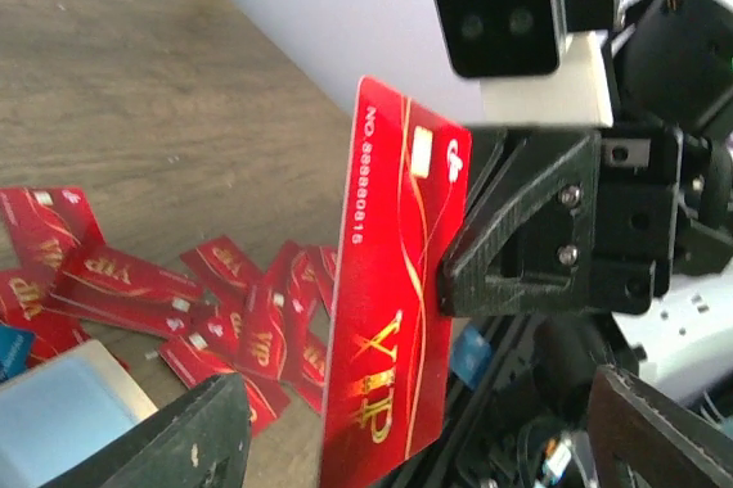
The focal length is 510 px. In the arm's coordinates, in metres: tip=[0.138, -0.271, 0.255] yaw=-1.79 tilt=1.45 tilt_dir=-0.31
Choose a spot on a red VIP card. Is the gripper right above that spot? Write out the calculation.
Red VIP card: pixel (49, 220)
Going straight down, the gripper lands at: (359, 452)
Error right in the picture ≈ -0.141 m
Error up in the picture ≈ 0.227 m
Picture right, in the arm's axes = (cos(yaw), sin(yaw)) = (cos(-1.79), sin(-1.79)) = (-0.217, -0.976)
Picture up, in the arm's axes = (-sin(yaw), cos(yaw)) = (0.976, -0.217)
Move = error right · picture right + error up · picture up = -0.141 · (-0.217, -0.976) + 0.227 · (0.976, -0.217) = (0.252, 0.088) m
Target = tip + move = (0.138, -0.271) + (0.252, 0.088) = (0.390, -0.183) m
Length of the move = √(0.252² + 0.088²) = 0.267 m
Lined up (within 0.02 m)? 0.267 ≥ 0.02, so no
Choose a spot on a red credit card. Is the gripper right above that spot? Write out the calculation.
Red credit card: pixel (407, 181)
Going straight down, the gripper lands at: (359, 452)
Error right in the picture ≈ -0.017 m (measured parallel to the ground, though from here the point appears right of the landing spot)
Error up in the picture ≈ 0.038 m
Picture right, in the arm's axes = (cos(yaw), sin(yaw)) = (cos(-1.79), sin(-1.79)) = (-0.217, -0.976)
Picture up, in the arm's axes = (-sin(yaw), cos(yaw)) = (0.976, -0.217)
Move = error right · picture right + error up · picture up = -0.017 · (-0.217, -0.976) + 0.038 · (0.976, -0.217) = (0.041, 0.008) m
Target = tip + move = (0.138, -0.271) + (0.041, 0.008) = (0.179, -0.263) m
Length of the move = √(0.041² + 0.008²) = 0.042 m
Lined up (within 0.02 m)? 0.042 ≥ 0.02, so no
